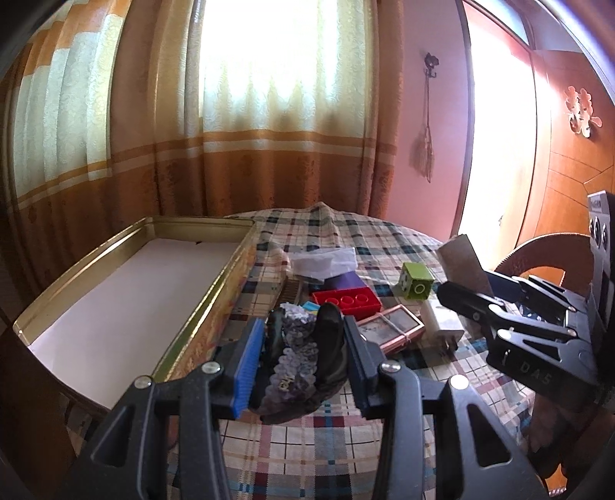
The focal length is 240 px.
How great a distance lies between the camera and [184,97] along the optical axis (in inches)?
20.47

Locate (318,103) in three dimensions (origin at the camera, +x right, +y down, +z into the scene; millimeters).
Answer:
(53, -489, 600)

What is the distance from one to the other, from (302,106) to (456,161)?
746 millimetres

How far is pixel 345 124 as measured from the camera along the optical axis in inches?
25.77

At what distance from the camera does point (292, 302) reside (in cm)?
22.7

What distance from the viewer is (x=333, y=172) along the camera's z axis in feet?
2.389

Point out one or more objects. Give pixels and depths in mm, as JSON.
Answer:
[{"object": "purple crystal rock", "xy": [296, 354], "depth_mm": 106}, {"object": "open gold tin", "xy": [127, 304], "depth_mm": 202}]

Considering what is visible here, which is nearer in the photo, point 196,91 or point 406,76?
point 196,91

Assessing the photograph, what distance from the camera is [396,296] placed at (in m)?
0.262

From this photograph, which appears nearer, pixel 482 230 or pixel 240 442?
pixel 240 442

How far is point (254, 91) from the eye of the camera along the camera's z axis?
1.817 feet

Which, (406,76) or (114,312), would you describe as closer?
(114,312)

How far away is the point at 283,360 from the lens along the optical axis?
0.103m

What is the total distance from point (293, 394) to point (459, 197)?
1193 millimetres

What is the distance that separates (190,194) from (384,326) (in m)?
0.701

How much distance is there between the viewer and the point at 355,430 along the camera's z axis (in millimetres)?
125

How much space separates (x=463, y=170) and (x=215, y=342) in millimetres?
1189

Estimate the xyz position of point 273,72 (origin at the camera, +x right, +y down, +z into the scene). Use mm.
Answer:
(-84, -580, 538)
